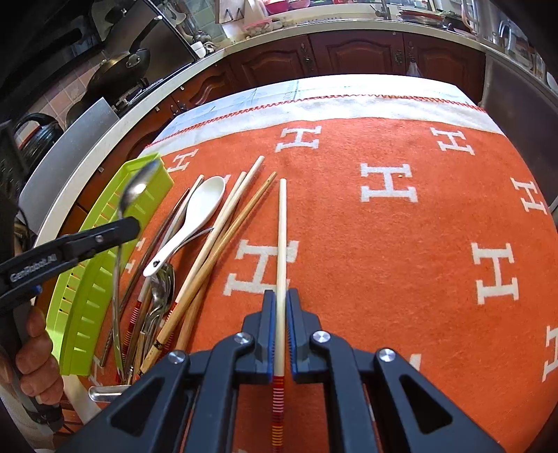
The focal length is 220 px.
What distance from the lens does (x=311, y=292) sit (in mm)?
127

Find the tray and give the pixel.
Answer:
(91, 292)

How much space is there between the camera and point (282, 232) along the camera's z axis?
150 mm

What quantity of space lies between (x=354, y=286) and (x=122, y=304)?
21.3cm

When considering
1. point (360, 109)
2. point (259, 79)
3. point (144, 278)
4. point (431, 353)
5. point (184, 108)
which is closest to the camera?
point (431, 353)

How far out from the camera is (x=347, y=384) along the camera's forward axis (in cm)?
5.3

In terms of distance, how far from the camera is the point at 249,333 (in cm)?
8.4

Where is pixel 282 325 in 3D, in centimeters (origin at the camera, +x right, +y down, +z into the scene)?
(0.2, 4.6, 10.9)

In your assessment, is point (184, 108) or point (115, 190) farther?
point (184, 108)

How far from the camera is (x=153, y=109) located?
0.422m

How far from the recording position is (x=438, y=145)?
15.5cm

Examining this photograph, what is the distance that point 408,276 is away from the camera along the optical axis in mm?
113

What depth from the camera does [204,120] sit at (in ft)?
1.135

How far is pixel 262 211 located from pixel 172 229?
0.093 m

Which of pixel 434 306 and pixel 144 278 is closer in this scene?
pixel 434 306

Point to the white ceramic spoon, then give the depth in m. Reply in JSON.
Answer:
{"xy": [195, 216], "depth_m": 0.181}

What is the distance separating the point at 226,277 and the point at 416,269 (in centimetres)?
13.0

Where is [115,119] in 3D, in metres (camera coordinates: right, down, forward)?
(-0.418, -0.308, 0.357)

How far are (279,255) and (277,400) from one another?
0.296 ft
